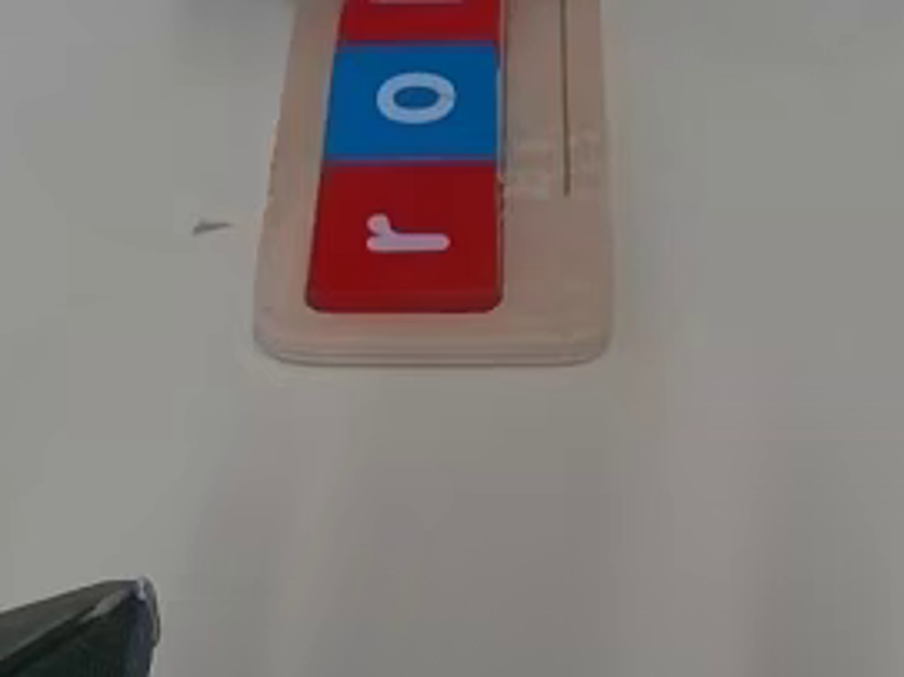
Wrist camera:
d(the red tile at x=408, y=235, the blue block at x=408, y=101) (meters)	0.03
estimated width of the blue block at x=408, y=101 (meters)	0.03
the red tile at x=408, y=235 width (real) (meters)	0.03
